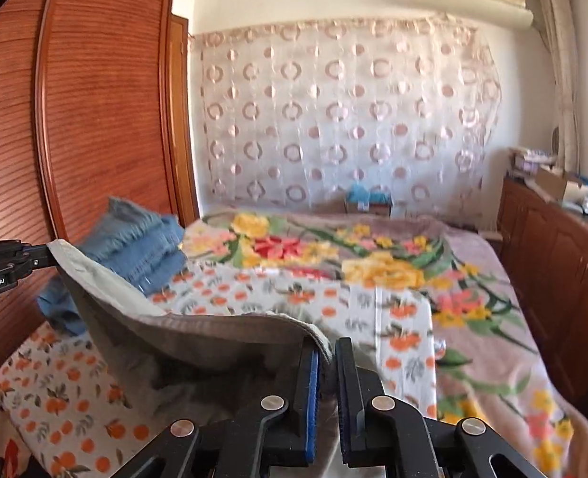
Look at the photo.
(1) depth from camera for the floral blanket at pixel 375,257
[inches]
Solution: 44.3 inches
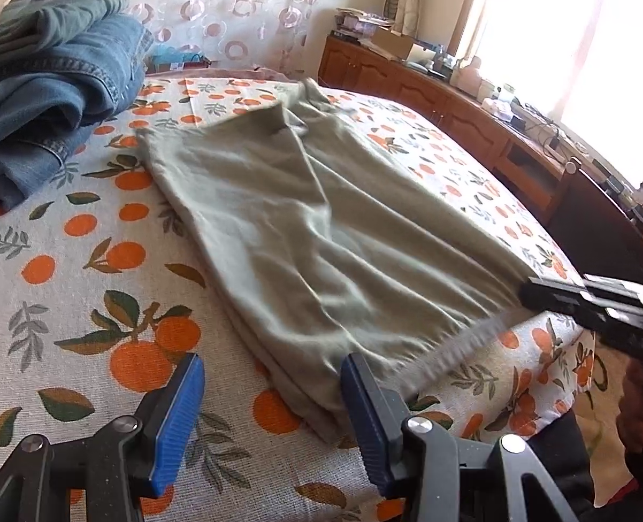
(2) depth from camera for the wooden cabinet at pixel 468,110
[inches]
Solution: 52.0 inches
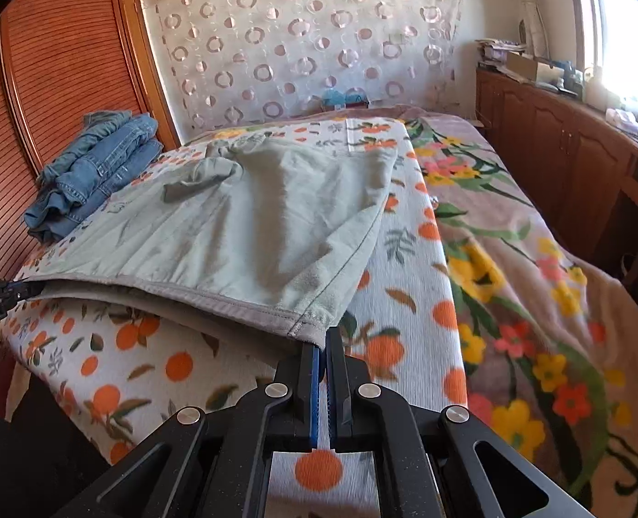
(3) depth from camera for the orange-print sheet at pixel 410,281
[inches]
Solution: 7.1 inches
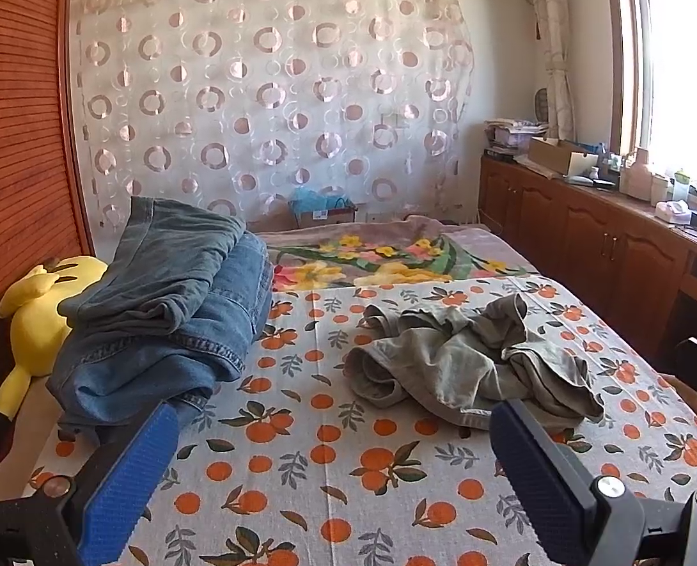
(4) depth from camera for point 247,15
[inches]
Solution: 65.7 inches
